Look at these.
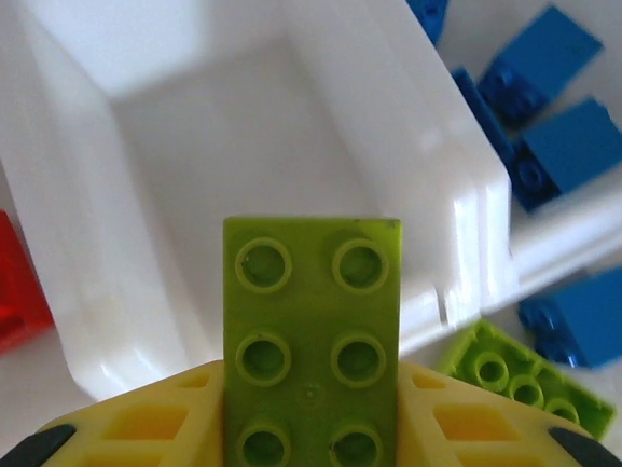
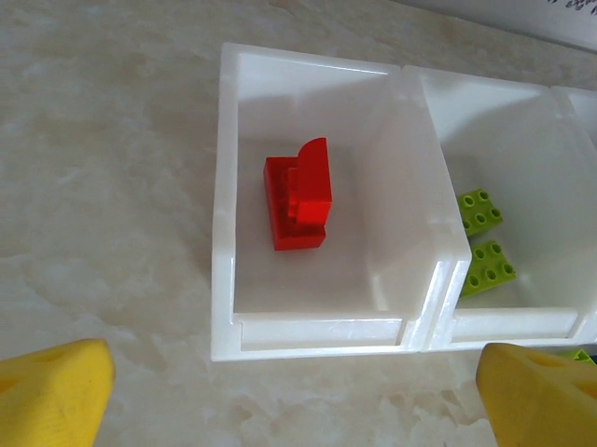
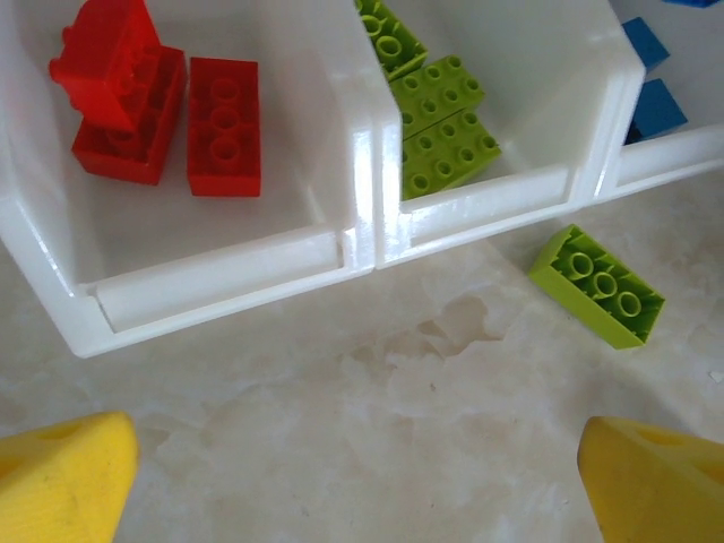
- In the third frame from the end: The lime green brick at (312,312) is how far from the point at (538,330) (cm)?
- Roughly 15.0 cm.
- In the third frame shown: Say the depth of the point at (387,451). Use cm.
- Around 20.2 cm.
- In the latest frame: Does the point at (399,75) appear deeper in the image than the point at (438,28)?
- no
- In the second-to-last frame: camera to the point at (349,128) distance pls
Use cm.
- Roughly 28.7 cm from the viewpoint.
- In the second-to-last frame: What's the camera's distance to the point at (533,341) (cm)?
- 22.9 cm, roughly.
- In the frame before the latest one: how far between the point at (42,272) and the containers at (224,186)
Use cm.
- approx 13.1 cm
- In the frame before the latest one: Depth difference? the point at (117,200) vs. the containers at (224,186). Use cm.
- The point at (117,200) is farther by 6.8 cm.
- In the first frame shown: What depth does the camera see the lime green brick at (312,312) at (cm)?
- That's 7.3 cm.
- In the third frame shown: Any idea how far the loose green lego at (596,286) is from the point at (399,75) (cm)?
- Around 15.1 cm, point to point.
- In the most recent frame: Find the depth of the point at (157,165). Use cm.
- The point at (157,165) sits about 20.2 cm away.
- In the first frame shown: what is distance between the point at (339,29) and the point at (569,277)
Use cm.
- The distance is about 15.3 cm.
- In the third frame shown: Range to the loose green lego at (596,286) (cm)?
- The loose green lego at (596,286) sits about 22.7 cm away.
